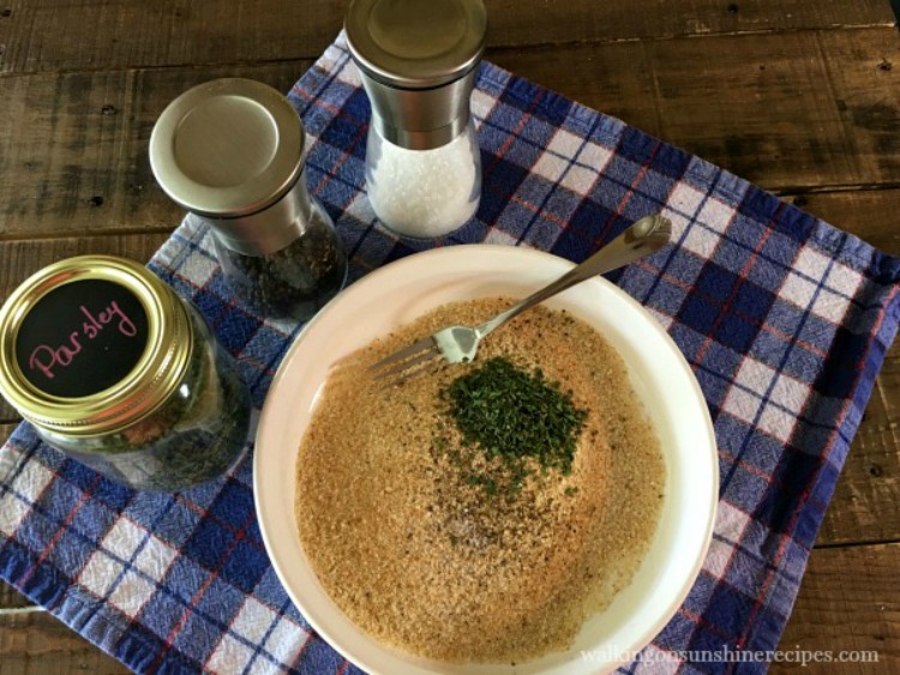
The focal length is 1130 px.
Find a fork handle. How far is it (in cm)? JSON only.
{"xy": [595, 265], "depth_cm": 56.2}
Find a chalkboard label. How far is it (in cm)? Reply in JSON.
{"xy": [82, 338], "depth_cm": 47.6}
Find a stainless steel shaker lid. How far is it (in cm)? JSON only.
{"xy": [227, 148], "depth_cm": 50.2}
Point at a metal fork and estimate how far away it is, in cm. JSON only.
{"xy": [473, 337], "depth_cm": 59.3}
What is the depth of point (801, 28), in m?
0.720
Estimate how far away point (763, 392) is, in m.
0.624
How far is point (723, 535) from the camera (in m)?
0.598
